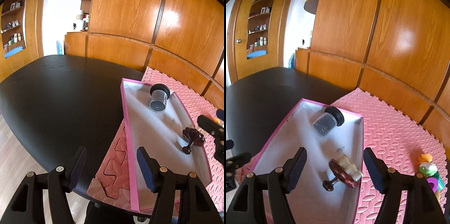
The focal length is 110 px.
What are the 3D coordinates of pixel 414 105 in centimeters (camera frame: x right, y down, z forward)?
(35.3, -3.9, 39.3)

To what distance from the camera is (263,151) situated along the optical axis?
152mm

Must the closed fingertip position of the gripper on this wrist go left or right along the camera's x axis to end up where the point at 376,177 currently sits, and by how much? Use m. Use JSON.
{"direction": "right", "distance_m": 0.035}

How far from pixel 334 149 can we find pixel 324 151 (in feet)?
0.07

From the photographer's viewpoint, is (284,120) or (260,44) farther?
(260,44)

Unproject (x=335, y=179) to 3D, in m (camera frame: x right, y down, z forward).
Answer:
(-0.003, 0.113, 0.150)

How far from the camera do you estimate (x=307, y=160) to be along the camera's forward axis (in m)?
0.19

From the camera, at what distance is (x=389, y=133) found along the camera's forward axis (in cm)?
31.0

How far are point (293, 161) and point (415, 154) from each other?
0.36m

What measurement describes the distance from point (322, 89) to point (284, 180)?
48.2 cm

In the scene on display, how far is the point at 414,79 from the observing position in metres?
0.35

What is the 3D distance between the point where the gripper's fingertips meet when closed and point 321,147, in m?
0.10

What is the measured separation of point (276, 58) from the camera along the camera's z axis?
4.875 feet

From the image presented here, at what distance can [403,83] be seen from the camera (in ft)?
1.30

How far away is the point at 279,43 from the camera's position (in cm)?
134.1

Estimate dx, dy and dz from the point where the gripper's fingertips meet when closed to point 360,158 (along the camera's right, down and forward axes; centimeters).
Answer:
(4.9, 4.6, 6.9)

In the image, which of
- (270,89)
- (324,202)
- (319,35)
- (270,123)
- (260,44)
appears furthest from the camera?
(260,44)

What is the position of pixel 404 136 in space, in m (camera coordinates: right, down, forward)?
(0.236, 0.081, 0.316)

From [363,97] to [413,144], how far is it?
282 mm

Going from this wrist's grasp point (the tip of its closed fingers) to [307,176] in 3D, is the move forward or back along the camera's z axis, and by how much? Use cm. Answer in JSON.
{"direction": "forward", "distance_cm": 3.9}

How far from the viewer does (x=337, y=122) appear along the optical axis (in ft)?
0.81

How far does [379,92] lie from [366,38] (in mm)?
270

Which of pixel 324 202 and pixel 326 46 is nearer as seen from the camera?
pixel 324 202

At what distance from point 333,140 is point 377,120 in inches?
7.44

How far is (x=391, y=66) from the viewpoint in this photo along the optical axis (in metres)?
0.39

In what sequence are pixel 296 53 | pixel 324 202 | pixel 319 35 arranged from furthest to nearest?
1. pixel 296 53
2. pixel 319 35
3. pixel 324 202

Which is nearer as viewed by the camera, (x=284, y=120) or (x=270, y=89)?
(x=284, y=120)
